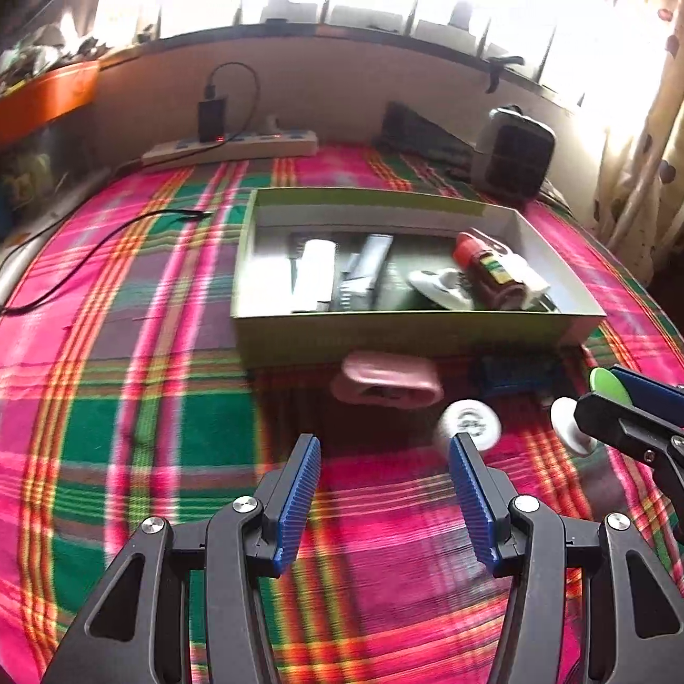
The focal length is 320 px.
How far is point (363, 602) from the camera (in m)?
0.10
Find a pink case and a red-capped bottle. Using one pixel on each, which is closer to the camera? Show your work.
Pink case: pixel (378, 378), depth ≈ 13.7 cm
Red-capped bottle: pixel (498, 290), depth ≈ 19.6 cm
Compare the depths: 13.7 < 19.6
Answer: pink case
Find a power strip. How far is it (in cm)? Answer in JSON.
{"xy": [288, 143], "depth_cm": 35.8}
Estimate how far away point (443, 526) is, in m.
0.12
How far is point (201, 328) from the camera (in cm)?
16.3
